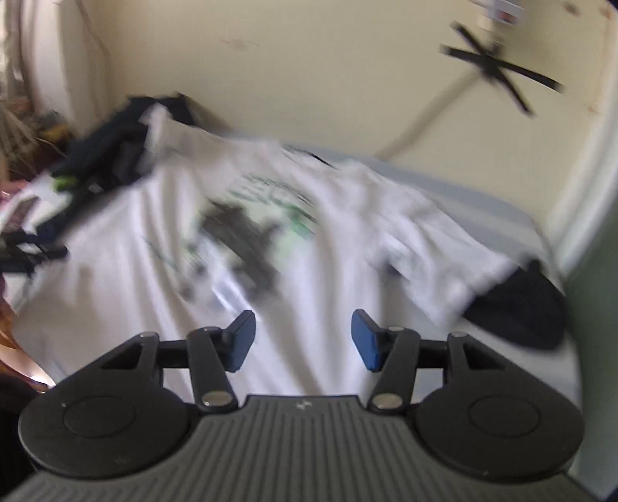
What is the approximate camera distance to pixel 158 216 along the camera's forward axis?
0.35 m

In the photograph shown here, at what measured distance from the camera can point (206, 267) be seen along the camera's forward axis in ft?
1.01

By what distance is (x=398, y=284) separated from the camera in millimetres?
282

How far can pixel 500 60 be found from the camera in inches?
12.19

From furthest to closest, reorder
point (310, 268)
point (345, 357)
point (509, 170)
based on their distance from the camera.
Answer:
point (509, 170) → point (310, 268) → point (345, 357)

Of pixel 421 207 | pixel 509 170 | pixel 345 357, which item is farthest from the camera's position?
pixel 509 170

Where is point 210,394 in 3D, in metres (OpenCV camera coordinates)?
(-0.021, 0.033, 0.058)

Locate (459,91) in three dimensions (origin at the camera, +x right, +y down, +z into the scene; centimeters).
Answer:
(26.4, -26.7, 38.3)

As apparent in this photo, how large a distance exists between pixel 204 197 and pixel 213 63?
0.37m

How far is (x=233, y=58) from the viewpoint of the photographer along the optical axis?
0.50 m

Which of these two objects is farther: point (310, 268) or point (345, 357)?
point (310, 268)

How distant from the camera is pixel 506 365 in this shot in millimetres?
62

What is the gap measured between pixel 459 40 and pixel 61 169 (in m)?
0.75

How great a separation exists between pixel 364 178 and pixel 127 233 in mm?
372

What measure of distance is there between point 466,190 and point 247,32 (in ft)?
1.75

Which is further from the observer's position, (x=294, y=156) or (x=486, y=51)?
(x=294, y=156)

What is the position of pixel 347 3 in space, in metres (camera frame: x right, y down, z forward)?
(0.074, -0.422, 0.355)

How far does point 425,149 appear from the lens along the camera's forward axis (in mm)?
479

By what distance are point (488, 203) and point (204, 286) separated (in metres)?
0.48

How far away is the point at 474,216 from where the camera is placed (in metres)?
0.41

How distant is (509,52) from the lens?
0.29 m

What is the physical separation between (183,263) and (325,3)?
0.48m

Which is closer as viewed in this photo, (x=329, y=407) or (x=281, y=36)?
(x=329, y=407)
